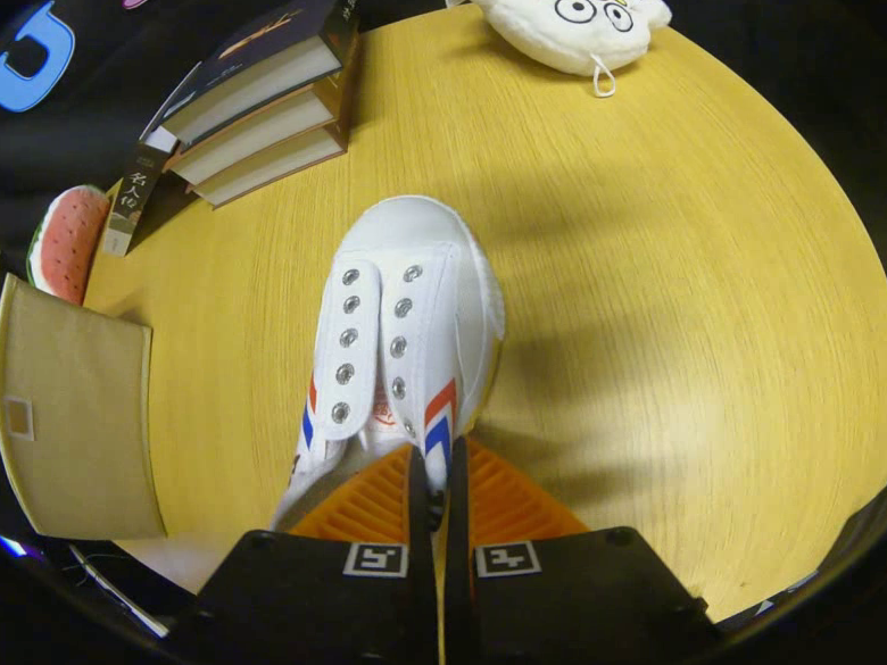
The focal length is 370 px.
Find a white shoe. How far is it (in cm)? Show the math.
Position in the image: (411, 322)
Edge pixels: (314, 354), (486, 392)
Apparent size = √((486 - 314)² + (392 - 354)²) = 176 px
Actual size ≈ 7.5 cm
Depth = focal length × actual size / apparent size = 370 × 7.5 / 176 = 15.8 cm
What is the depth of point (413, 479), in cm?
11.0
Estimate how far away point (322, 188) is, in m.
0.274
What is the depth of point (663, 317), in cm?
16.8
